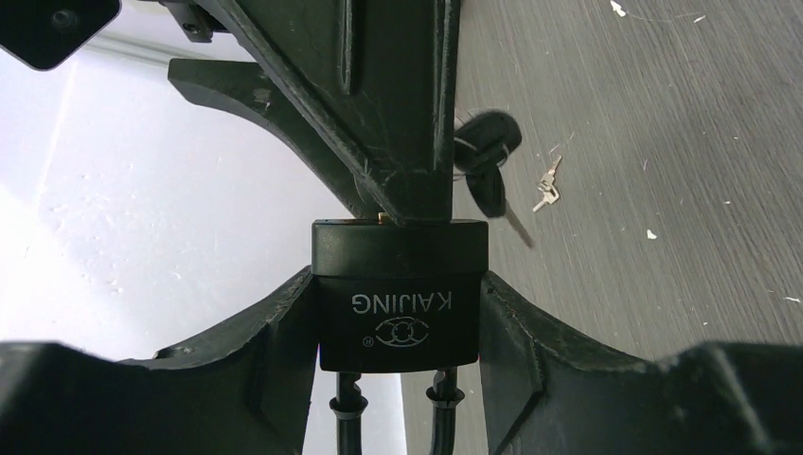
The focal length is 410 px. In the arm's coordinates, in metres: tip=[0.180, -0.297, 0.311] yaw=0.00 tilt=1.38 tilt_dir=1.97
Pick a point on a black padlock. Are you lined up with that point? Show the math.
Black padlock: at (397, 274)
Where the gripper would land if it went straight down: (790, 304)
Error right in the picture: about 0.026 m (as if seen from straight overhead; perspective puts the point's pixel left of the landing spot)
Error up in the picture: about -0.002 m
Picture right, in the arm's axes = (cos(yaw), sin(yaw)) = (cos(0.00), sin(0.00)) = (1.000, 0.000)
Picture up, in the arm's axes = (-sin(yaw), cos(yaw)) = (0.000, 1.000)
Move = error right * picture right + error up * picture up = 0.026 * (1.000, 0.000) + (-0.002) * (0.000, 1.000) = (0.026, -0.002) m
New position = tip + move = (0.180, -0.297) + (0.026, -0.002) = (0.206, -0.299) m
Length of the move = sqrt(0.026^2 + (-0.002)^2) = 0.026 m
Lined up (within 0.02 m)? 0.026 >= 0.02, so no
